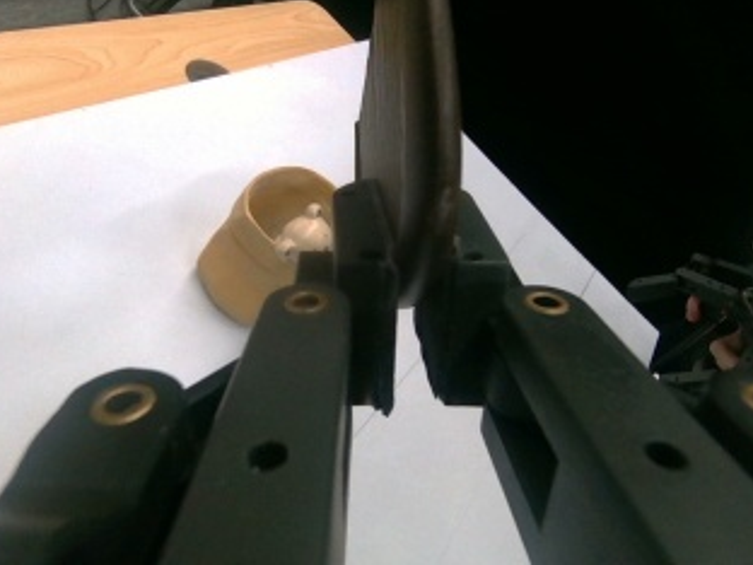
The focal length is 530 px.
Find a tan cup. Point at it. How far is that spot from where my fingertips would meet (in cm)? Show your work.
Where the fingertips would meet: pixel (385, 252), depth ≈ 10.8 cm
Tan cup: pixel (242, 269), depth ≈ 31.2 cm
Ahead = object depth - fingertip depth = 31.2 - 10.8 = 20.4 cm
Right of the fingertips ≈ -7.6 cm
Down from the fingertips ≈ 0.1 cm
Straight-line distance = sqrt(ahead^2 + right^2 + down^2) = sqrt(20.4^2 + (-7.6)^2 + 0.1^2) = 21.8 cm
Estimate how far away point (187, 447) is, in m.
0.065
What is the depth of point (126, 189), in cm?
35.7
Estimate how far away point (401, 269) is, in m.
0.088
